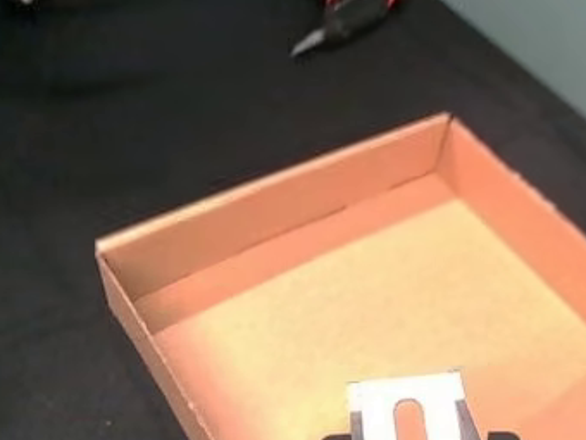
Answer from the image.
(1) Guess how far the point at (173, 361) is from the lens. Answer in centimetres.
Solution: 30.2 cm
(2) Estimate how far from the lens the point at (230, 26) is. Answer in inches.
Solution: 19.2 in
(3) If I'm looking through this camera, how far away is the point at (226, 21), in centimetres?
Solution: 49.1 cm
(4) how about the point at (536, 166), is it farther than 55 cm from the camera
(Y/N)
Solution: N
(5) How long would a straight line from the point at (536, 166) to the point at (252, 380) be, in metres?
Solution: 0.232 m
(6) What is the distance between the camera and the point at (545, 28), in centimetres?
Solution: 80.5 cm
